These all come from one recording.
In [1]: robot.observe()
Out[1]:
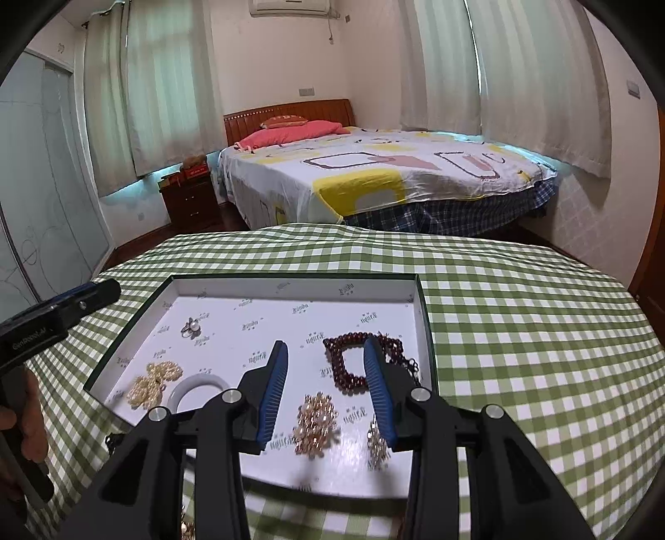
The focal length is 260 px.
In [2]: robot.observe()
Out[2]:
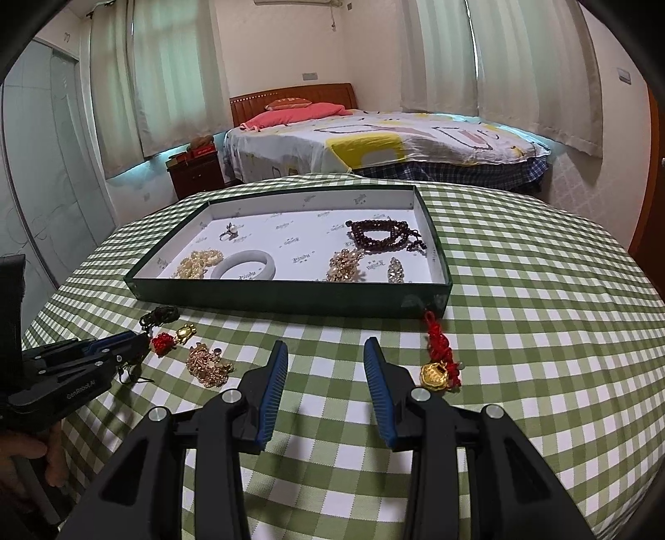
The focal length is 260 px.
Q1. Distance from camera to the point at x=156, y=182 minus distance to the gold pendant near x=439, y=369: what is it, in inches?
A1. 71.6 inches behind.

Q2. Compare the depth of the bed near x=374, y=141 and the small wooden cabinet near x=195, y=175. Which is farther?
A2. The small wooden cabinet lies farther out.

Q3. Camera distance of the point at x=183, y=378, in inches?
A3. It's 6.5 inches away.

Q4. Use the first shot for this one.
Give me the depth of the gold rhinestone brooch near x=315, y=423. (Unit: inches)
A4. The gold rhinestone brooch near x=315, y=423 sits about 6.4 inches away.

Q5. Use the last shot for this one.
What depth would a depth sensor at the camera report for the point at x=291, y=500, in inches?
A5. The camera is 3.8 inches from the point at x=291, y=500.

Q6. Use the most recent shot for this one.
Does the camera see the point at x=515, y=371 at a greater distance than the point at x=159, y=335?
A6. no

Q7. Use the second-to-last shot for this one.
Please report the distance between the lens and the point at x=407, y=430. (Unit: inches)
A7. 2.5 inches.

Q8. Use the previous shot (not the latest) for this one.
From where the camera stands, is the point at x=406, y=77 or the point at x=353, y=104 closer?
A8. The point at x=406, y=77 sits closer.

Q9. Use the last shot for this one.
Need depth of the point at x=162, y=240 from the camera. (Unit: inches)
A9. 11.5 inches.

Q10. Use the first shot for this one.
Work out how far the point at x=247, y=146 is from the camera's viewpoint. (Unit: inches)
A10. I'd estimate 69.5 inches.

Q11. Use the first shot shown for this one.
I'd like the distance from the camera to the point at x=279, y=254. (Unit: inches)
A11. Somewhere near 15.4 inches.

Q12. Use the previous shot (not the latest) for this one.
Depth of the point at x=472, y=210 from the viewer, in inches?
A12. Somewhere near 27.3 inches.

